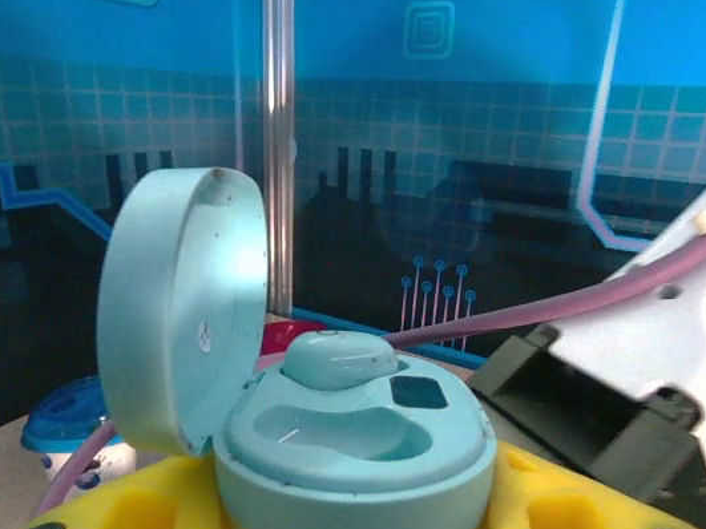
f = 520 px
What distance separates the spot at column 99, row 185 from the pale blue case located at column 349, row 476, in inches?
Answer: 27.0 in or so.
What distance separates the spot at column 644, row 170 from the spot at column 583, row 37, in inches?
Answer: 7.3 in or so.
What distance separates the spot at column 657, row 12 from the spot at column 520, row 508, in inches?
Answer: 28.6 in or so.
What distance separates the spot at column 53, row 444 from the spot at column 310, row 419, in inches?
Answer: 16.9 in or so.
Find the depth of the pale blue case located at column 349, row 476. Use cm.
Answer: It's 5.7 cm away.
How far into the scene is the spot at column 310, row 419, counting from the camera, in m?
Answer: Its depth is about 0.073 m.
